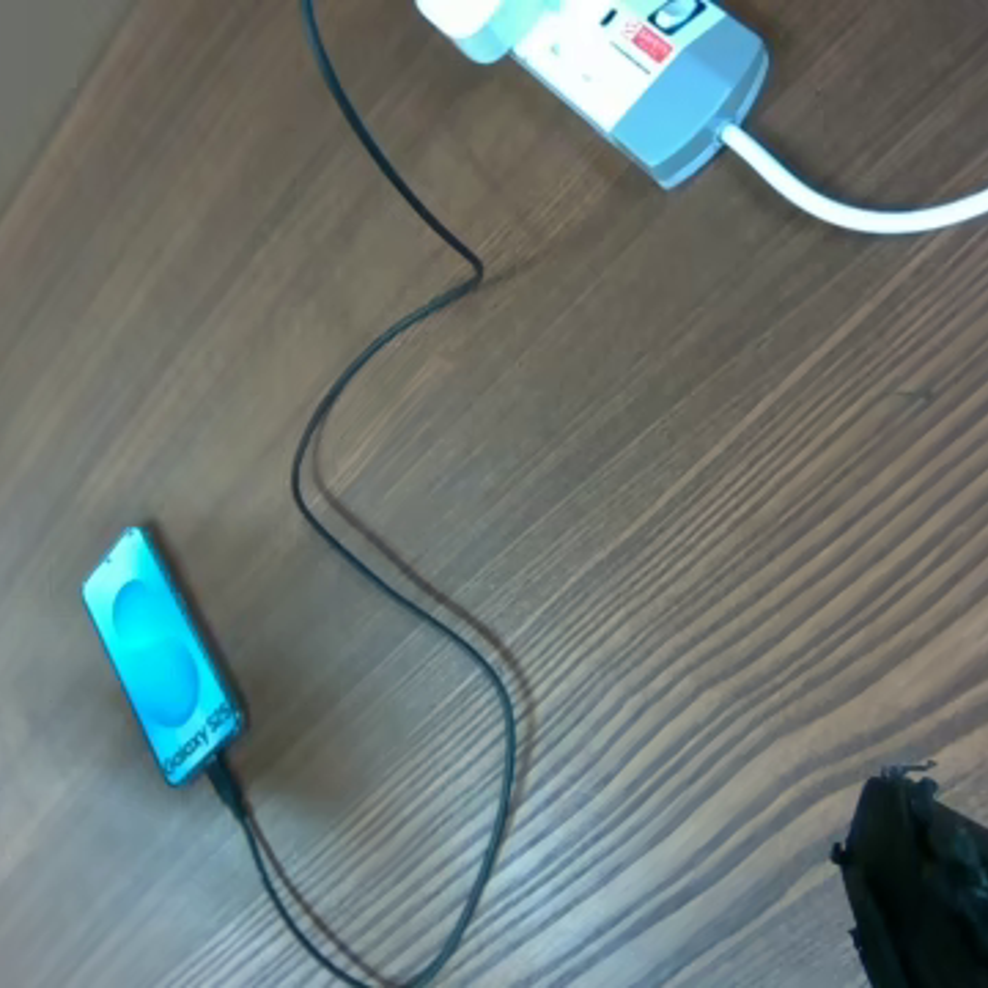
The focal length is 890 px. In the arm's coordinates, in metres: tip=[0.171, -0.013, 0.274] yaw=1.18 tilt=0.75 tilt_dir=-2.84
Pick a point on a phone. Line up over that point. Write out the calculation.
Phone: at (157, 643)
Spot straight below the gripper: (808, 669)
Offset right in the image ≈ -0.348 m
Offset up in the image ≈ 0.000 m
Image right, in the arm's axes = (cos(yaw), sin(yaw)) = (cos(1.18), sin(1.18)) = (0.381, 0.925)
Image up, in the arm's axes = (-sin(yaw), cos(yaw)) = (-0.925, 0.381)
Move = offset right · image right + offset up · image up = -0.348 · (0.381, 0.925) + 0.000 · (-0.925, 0.381) = (-0.133, -0.322) m
New position = tip + move = (0.171, -0.013) + (-0.133, -0.322) = (0.038, -0.335) m
Length of the move = √((-0.133)² + (-0.322)²) = 0.348 m
Lined up before moving (within 0.02 m)? 0.348 ≥ 0.02, so no
